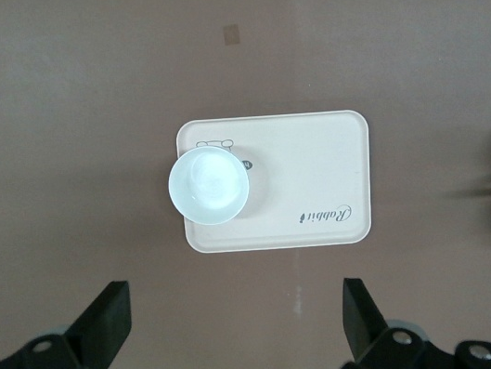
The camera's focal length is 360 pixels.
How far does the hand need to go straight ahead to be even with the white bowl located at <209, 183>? Around 16.1 in
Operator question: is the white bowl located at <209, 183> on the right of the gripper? No
